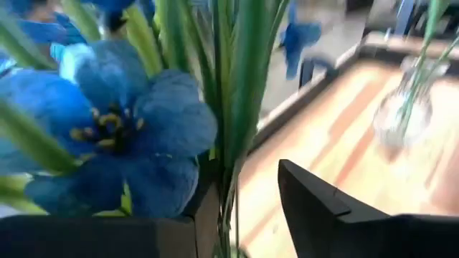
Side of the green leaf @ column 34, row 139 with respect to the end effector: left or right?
Looks like left.
